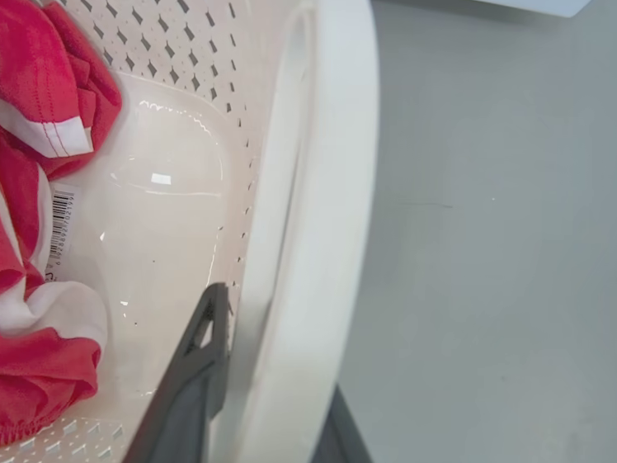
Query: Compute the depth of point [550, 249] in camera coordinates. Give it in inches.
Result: 9.6 inches.
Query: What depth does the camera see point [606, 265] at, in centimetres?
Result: 24.5 centimetres.
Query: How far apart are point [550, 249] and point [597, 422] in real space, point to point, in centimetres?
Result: 9.5 centimetres.
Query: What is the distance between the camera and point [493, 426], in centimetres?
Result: 22.8 centimetres.
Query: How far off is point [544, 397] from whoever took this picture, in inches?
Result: 9.1 inches.
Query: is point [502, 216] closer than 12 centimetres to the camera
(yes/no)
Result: No.
